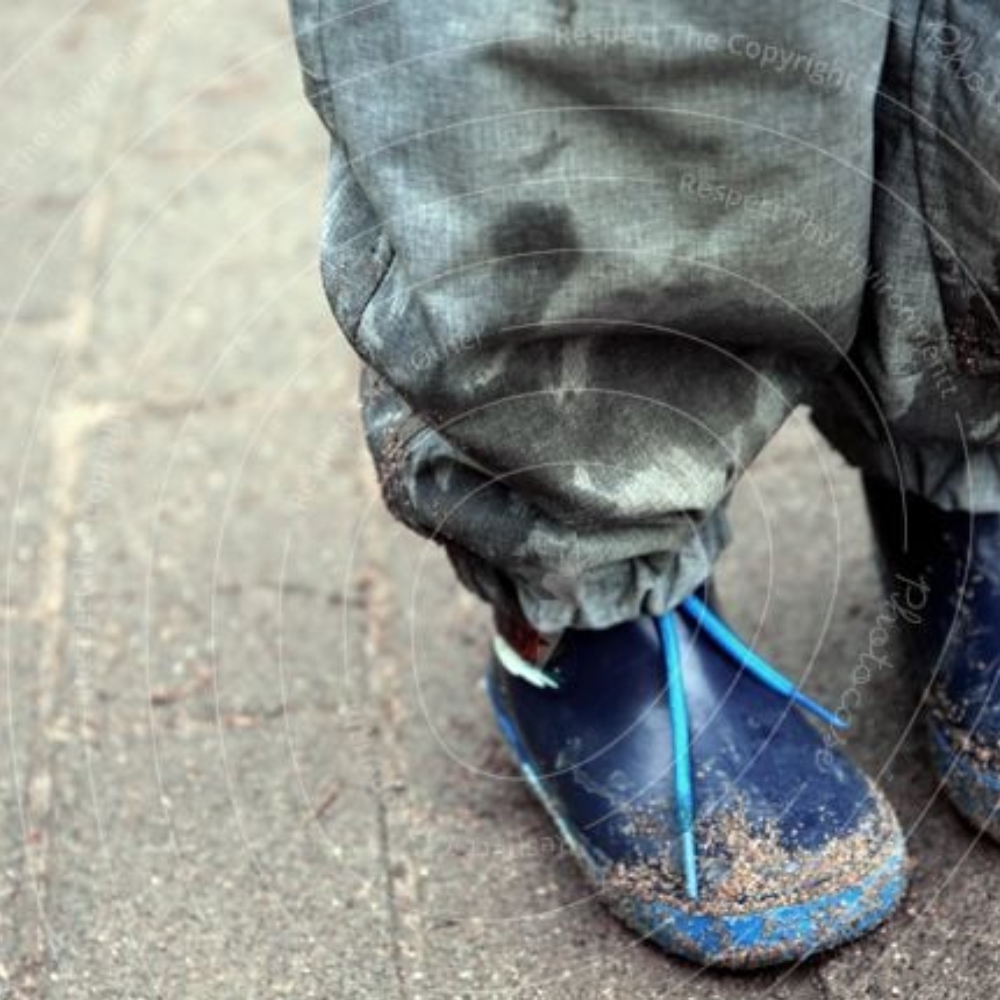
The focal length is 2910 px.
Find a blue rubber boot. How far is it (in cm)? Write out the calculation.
Location: (701, 789)
Edge pixels: (501, 640), (868, 929)
Size in pixels = sqrt((868 - 501)^2 + (929 - 640)^2) = 467 px
Physical size ≈ 11.7 cm
Depth = focal length * physical size / size in pixels = 2910 * 11.7 / 467 = 72.9 cm
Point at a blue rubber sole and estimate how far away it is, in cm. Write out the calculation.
Location: (726, 926)
Edge pixels: (508, 750), (861, 936)
Size in pixels = sqrt((861 - 508)^2 + (936 - 750)^2) = 399 px
Physical size ≈ 9.8 cm
Depth = focal length * physical size / size in pixels = 2910 * 9.8 / 399 = 71.5 cm
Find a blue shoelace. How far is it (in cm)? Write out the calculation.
Location: (682, 712)
Edge pixels: (689, 896), (724, 622)
Size in pixels = sqrt((724 - 689)^2 + (896 - 622)^2) = 276 px
Physical size ≈ 7.0 cm
Depth = focal length * physical size / size in pixels = 2910 * 7.0 / 276 = 73.8 cm
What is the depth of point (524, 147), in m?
0.622
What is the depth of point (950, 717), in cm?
75.0
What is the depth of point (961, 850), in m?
0.749
